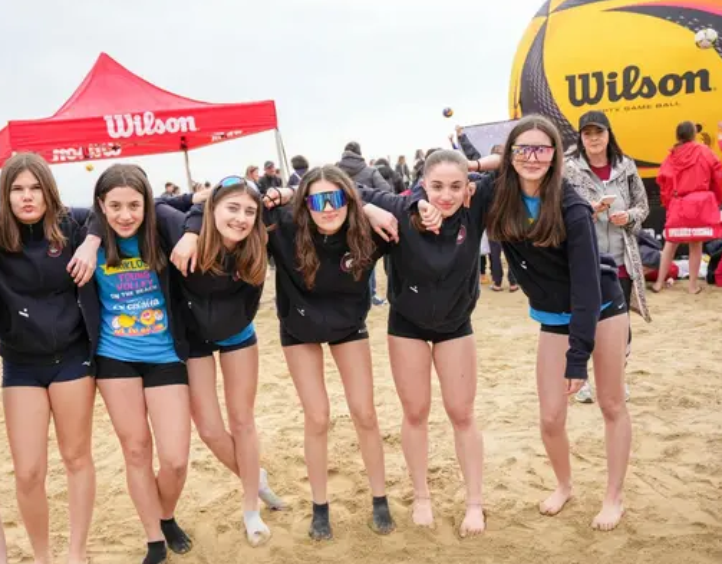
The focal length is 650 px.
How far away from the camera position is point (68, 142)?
8.46 meters

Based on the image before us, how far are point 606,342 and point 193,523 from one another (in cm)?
229

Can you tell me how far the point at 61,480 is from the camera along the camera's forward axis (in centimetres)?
404

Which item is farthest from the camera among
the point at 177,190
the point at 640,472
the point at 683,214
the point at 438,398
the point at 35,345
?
the point at 177,190

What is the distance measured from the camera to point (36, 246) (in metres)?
2.66

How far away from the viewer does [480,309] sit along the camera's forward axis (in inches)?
317

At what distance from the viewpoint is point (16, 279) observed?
2611mm

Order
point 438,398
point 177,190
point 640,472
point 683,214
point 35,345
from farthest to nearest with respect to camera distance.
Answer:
point 177,190 → point 683,214 → point 438,398 → point 640,472 → point 35,345

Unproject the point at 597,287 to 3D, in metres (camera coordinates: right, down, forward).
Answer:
(1.02, 0.03, 2.79)

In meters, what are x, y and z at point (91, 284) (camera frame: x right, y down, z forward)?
(-1.14, 0.01, 2.72)

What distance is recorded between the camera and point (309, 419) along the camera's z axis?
3.09 metres

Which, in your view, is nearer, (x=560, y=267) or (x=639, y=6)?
(x=560, y=267)

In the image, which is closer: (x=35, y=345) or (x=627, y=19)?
(x=35, y=345)

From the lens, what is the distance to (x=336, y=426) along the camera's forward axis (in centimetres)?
457

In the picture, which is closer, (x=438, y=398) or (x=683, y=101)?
(x=438, y=398)

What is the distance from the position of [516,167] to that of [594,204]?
116 centimetres

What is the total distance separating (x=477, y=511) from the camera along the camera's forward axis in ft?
10.4

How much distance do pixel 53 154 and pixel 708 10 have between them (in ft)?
33.0

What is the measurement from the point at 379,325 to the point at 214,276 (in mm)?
4877

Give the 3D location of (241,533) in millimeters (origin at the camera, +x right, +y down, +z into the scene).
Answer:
(-611, 1289, 3282)

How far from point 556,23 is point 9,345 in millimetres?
7983

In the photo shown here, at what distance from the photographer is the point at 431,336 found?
3032 mm

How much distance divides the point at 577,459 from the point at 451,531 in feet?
3.48
